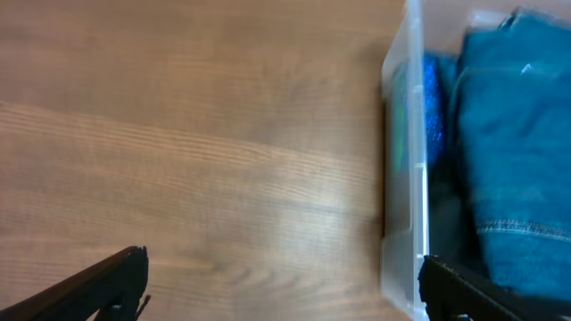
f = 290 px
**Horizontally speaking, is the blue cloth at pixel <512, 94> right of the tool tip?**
Yes.

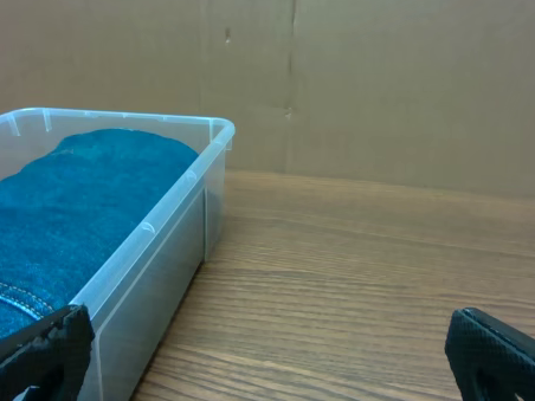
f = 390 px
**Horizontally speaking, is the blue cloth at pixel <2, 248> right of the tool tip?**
No.

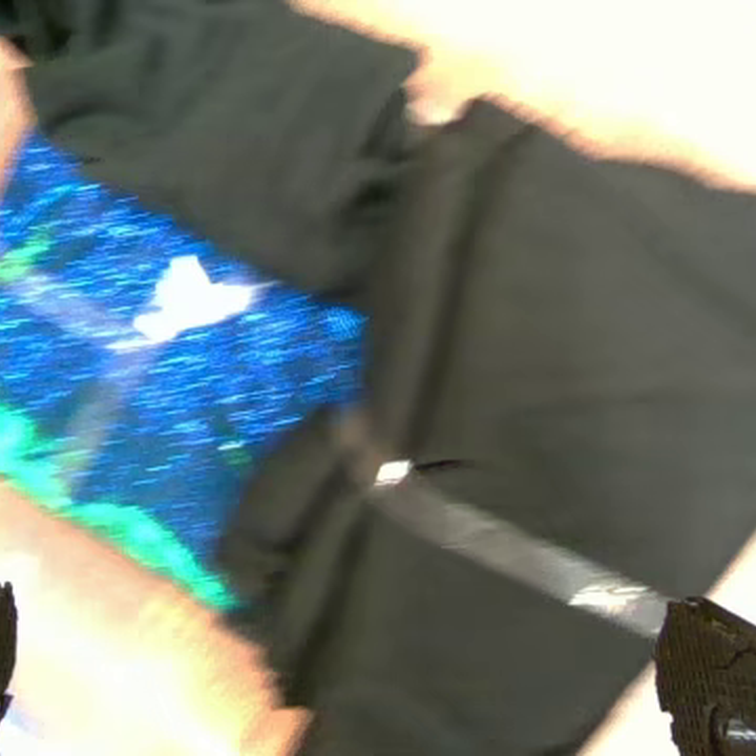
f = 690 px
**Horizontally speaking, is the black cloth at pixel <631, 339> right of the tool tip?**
Yes.

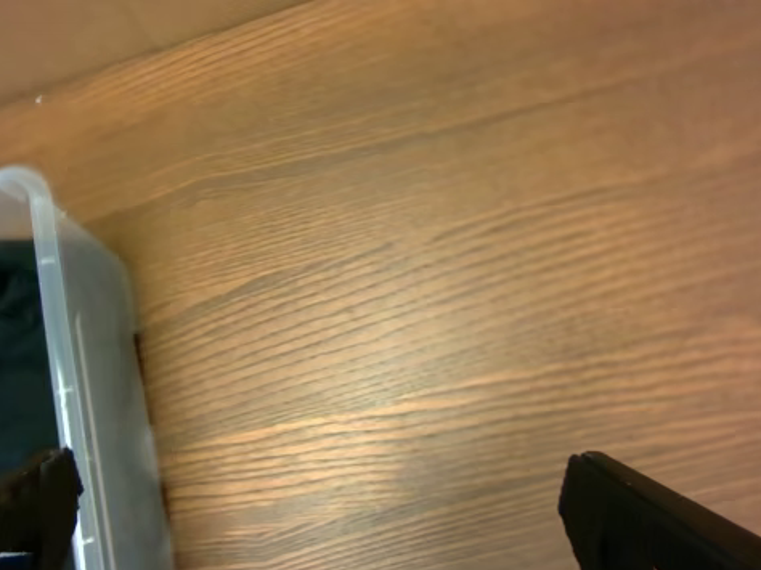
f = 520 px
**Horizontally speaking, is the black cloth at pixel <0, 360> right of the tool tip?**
No.

